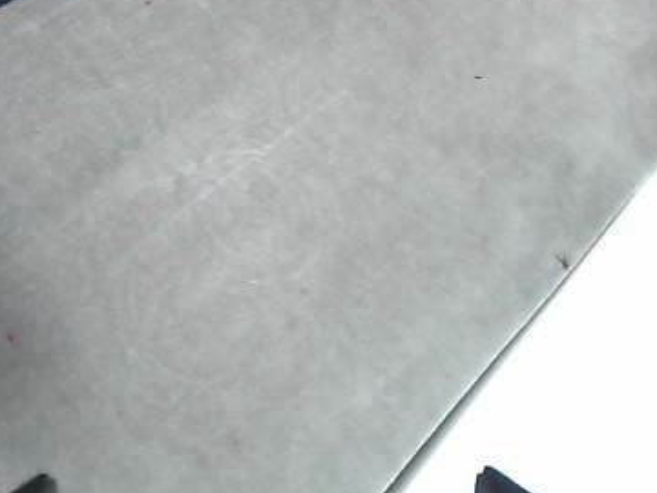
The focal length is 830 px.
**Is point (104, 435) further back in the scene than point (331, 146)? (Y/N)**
N.

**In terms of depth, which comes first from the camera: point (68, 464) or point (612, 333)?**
point (68, 464)

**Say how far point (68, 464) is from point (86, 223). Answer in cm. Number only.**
9.4

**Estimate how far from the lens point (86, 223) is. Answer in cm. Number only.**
32.2

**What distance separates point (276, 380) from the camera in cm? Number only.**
34.1

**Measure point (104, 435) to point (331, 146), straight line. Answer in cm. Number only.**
17.2

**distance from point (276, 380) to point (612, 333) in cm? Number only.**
19.7

